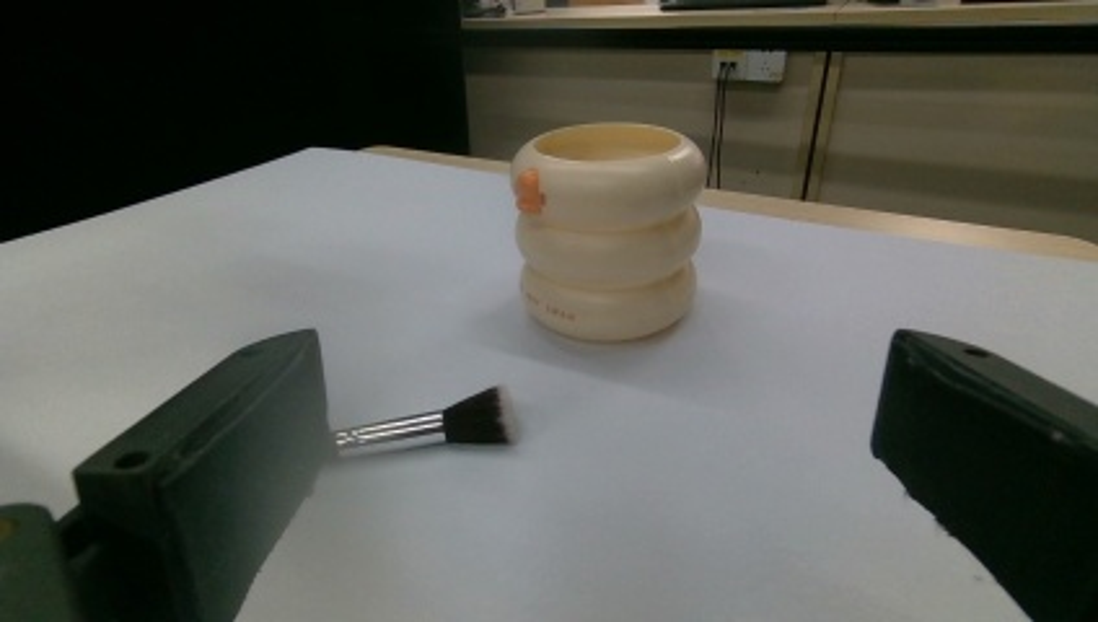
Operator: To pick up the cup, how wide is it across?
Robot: It measures about 0.096 m.
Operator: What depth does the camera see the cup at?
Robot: 0.256 m.
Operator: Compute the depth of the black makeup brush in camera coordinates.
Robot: Somewhere near 0.240 m.
